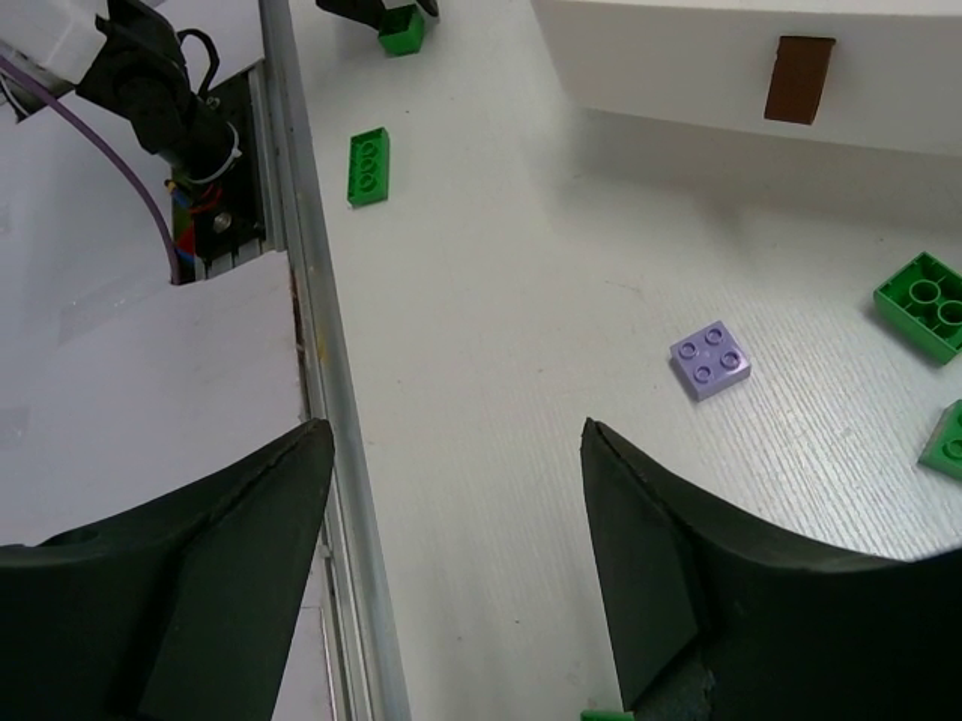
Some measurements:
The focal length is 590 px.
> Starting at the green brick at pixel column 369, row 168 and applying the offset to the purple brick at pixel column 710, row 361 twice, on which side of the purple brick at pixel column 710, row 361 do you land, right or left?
right
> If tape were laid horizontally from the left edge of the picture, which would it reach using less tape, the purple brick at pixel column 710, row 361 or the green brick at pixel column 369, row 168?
the green brick
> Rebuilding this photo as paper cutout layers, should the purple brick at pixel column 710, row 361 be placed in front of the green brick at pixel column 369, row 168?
yes
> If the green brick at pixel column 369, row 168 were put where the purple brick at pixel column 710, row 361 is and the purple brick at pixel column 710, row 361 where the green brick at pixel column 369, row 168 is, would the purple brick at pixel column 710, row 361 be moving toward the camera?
no
